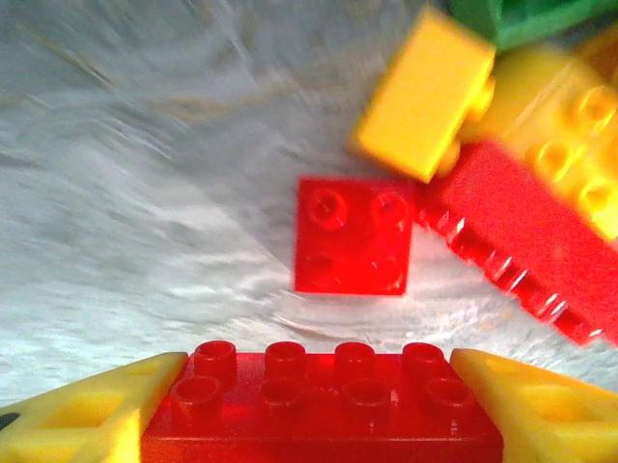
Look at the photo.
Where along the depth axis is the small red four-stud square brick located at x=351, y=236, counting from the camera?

97 millimeters

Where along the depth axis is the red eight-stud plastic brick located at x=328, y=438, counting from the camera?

61 millimeters

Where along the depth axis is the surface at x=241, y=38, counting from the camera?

111 millimeters

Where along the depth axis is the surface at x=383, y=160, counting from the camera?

90 millimeters

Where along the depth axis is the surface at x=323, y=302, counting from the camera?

123 millimeters

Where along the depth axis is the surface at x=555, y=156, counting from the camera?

96 millimeters

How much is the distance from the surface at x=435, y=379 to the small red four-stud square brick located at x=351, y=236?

40 millimeters

